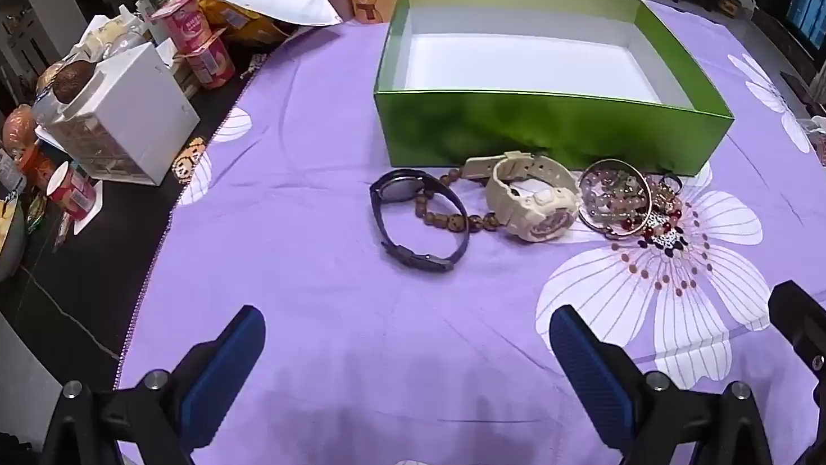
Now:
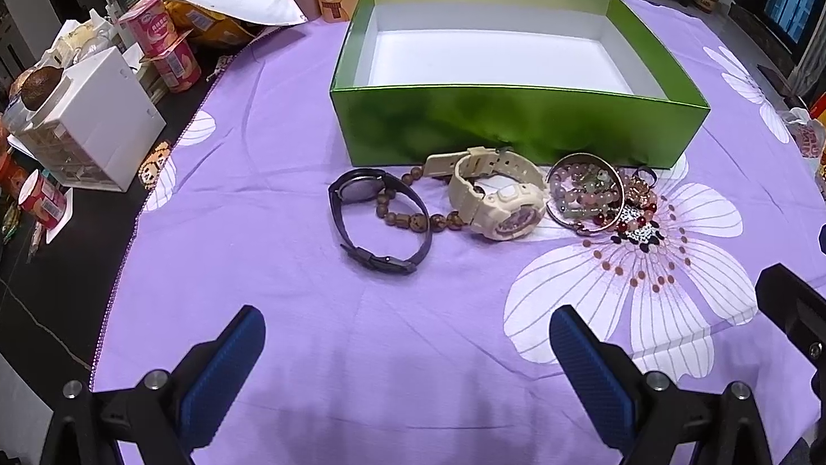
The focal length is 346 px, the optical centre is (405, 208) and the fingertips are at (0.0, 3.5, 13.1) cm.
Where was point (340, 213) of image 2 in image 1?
[380, 212]
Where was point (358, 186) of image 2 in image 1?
[398, 186]
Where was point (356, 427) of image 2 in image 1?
[389, 419]
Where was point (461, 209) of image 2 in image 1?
[497, 210]
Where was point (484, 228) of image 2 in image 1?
[520, 229]
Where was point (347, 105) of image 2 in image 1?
[390, 107]
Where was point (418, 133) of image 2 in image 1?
[456, 136]
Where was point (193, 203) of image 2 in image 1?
[229, 198]
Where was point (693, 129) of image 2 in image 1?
[717, 138]
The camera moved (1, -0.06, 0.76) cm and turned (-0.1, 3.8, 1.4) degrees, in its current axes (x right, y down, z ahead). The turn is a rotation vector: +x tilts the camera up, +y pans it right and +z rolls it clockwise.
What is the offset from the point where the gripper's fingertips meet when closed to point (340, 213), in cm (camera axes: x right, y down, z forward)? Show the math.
Same point in image 1: (380, 212)
Lens distortion: small
Corrected for the turn = (380, 212) rotated by (0.1, -3.8, -1.4) degrees = (357, 212)
Disparity in x = 357 − 340 = 17 px
Pixels from centre = 357 − 405 = -48 px
Depth = (focal length × move right − pixels from centre × move ahead) / disparity = (346 × 1 − (-48) × 0.76) / 17 = (346 − (-36.48)) / 17 = 382.48 / 17 = 22.5 cm
Right of the camera = (x − centre x) × depth / focal length = (340 − 405) × 22.5 / 346 = -4.2 cm
Down from the camera = (y − centre y) × depth / focal length = (213 − 208) × 22.5 / 346 = 0.3 cm
From the fingertips = (right, down, depth) − fingertips = (-4.2, 0.3, 22.5) − (0.0, 3.5, 13.1) = (-4.2, -3.2, 9.4) cm
If I closed now, would that point be between the fingertips? no
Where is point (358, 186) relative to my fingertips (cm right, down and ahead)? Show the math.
Same point in image 1: (398, 186)
Lens distortion: too large to triangulate
Depth by eye ≈ 22.5 cm
Right of the camera = (x − centre x) × depth / focal length = (358 − 405) × 22.5 / 346 = -3.1 cm
Down from the camera = (y − centre y) × depth / focal length = (186 − 208) × 22.5 / 346 = -1.4 cm
From the fingertips = (right, down, depth) − fingertips = (-3.1, -1.4, 22.5) − (0.0, 3.5, 13.1) = (-3.1, -4.9, 9.4) cm
If I closed now, would that point be between the fingertips? no
